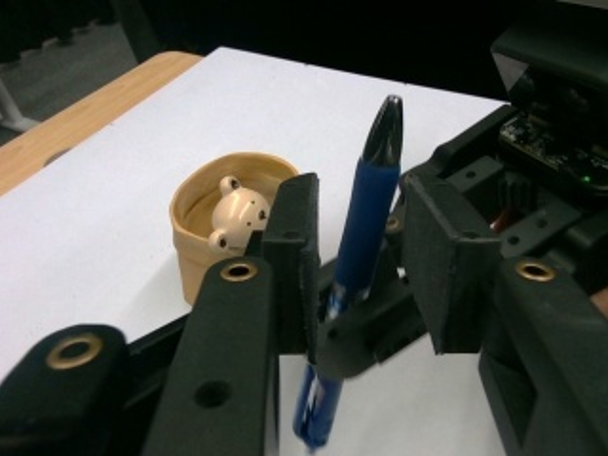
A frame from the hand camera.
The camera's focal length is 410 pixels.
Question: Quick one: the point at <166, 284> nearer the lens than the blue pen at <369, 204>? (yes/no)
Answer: No

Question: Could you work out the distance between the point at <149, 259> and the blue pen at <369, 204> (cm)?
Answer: 24.0 centimeters

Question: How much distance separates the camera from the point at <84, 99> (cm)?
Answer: 50.7 centimeters

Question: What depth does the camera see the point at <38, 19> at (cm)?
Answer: 205.8 centimeters

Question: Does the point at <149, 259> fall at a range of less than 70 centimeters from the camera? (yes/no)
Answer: Yes

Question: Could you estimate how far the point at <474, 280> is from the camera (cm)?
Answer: 7.8 centimeters

